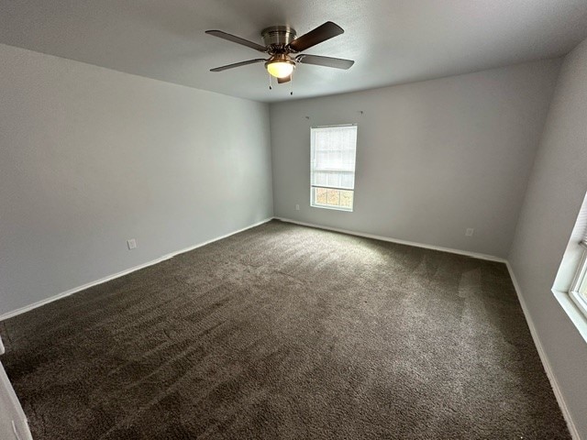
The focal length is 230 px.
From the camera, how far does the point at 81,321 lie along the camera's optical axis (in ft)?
7.07

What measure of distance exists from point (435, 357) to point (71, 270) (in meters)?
3.65

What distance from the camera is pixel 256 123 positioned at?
4.50m

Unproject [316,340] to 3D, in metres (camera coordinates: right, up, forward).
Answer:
(0.19, -0.99, 1.89)

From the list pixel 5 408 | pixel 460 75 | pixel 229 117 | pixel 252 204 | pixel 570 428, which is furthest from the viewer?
pixel 252 204

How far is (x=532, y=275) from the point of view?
218 centimetres

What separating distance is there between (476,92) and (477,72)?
22 centimetres

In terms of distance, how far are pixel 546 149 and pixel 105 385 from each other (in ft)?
14.4

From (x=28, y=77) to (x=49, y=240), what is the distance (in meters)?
1.54

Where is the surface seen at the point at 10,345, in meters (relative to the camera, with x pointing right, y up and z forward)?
(-2.31, -1.02, 1.88)

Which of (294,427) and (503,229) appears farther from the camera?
(503,229)

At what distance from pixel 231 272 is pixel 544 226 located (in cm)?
329

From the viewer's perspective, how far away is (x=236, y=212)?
4.46 metres

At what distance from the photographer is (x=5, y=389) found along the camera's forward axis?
1.17 m

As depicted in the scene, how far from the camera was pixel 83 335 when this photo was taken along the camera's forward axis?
1.97 meters

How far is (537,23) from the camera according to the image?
171 centimetres

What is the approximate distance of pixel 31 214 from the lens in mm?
2252

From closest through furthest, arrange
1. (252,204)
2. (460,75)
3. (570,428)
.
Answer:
(570,428) → (460,75) → (252,204)

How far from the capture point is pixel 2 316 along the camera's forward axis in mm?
2189

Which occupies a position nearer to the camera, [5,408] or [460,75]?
[5,408]

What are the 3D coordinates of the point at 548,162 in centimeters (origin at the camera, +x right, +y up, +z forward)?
(253, 57, 230)

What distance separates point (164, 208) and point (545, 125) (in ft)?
15.8

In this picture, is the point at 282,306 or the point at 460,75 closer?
the point at 282,306
